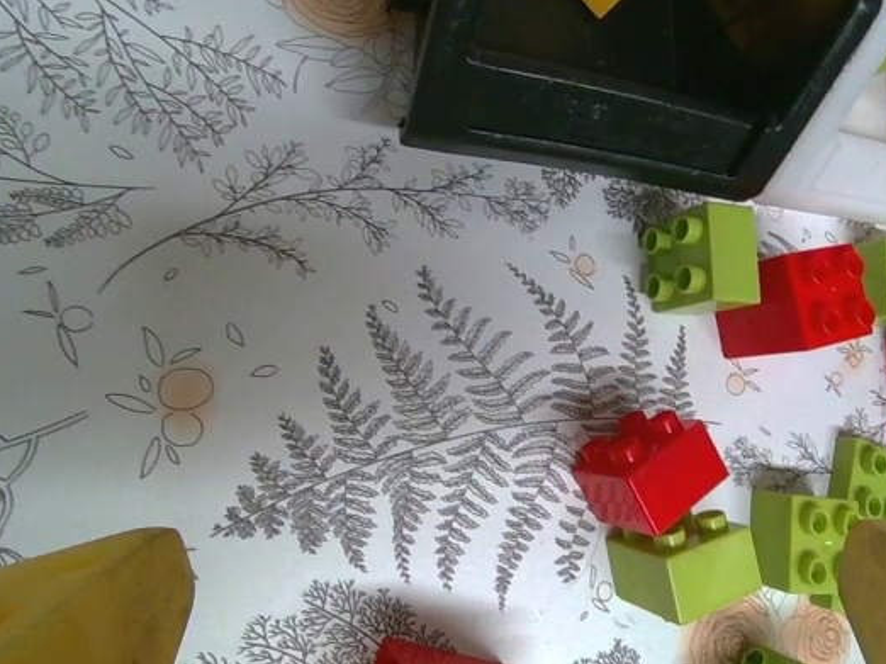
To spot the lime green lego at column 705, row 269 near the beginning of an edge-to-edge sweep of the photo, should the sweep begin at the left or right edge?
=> Right.
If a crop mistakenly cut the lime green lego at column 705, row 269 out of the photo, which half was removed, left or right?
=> Right.
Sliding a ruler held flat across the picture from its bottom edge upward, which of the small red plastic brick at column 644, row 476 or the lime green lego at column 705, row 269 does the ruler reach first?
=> The small red plastic brick.
